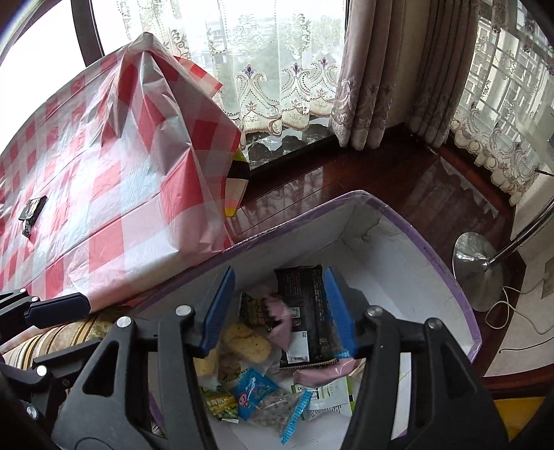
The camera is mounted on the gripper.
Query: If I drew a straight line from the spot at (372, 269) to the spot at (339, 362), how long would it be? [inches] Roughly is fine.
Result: Roughly 6 inches
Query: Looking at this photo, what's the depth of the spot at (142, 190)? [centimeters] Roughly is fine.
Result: Roughly 20 centimeters
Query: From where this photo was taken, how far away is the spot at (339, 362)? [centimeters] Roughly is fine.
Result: Roughly 20 centimeters
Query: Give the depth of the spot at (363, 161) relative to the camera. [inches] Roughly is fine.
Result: Roughly 46 inches
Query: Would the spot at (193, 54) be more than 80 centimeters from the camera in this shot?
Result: No
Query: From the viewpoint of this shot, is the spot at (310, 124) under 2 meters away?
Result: Yes
